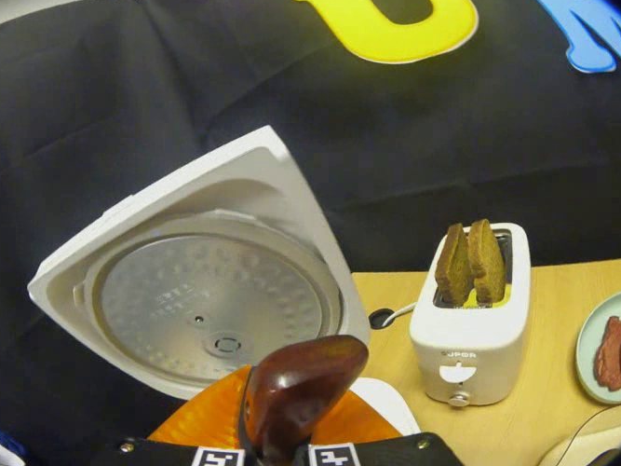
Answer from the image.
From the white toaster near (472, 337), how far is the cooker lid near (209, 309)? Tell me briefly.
Somewhere around 217 mm.
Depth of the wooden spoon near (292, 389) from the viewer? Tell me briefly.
Estimated at 71 mm.
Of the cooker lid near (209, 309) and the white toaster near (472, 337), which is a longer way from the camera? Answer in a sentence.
I'd go with the white toaster.
